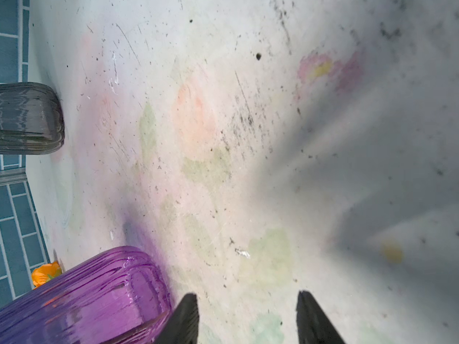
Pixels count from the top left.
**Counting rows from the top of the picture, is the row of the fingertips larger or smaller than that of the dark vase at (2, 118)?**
larger

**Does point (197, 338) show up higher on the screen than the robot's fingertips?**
no

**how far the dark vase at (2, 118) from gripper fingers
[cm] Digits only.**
43.7

